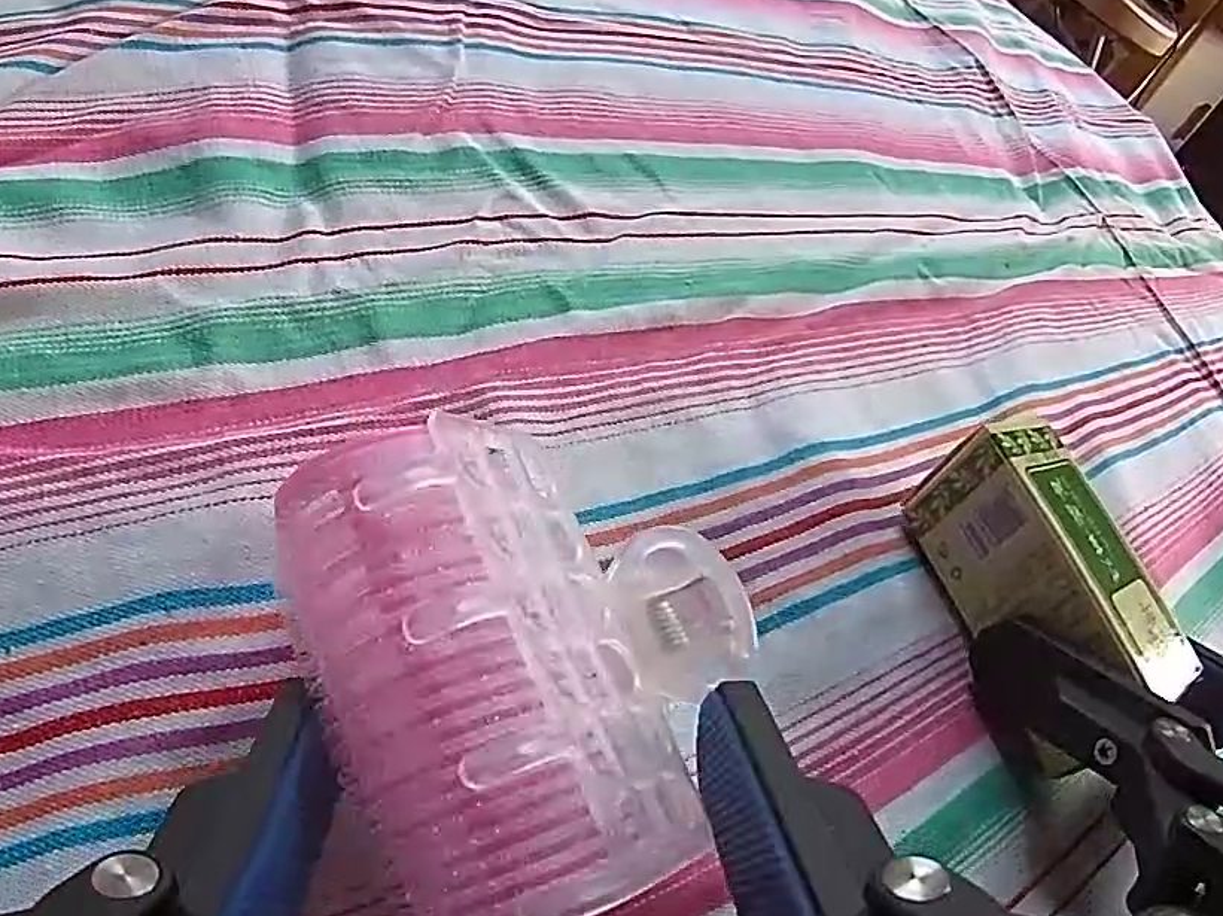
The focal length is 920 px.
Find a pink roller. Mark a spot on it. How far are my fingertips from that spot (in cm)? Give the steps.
Where the fingertips would meet: at (515, 697), depth ≈ 13.1 cm
Pink roller: at (499, 684), depth ≈ 10.4 cm
Ahead = object depth - fingertip depth = 10.4 - 13.1 = -2.7 cm
Right of the fingertips ≈ -0.2 cm
Down from the fingertips ≈ -0.9 cm
Total distance = √(ahead² + right² + down²) = √((-2.7)² + (-0.2)² + (-0.9)²) = 2.9 cm
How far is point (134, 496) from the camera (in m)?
0.137
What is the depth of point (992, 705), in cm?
16.4
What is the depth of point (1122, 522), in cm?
21.9
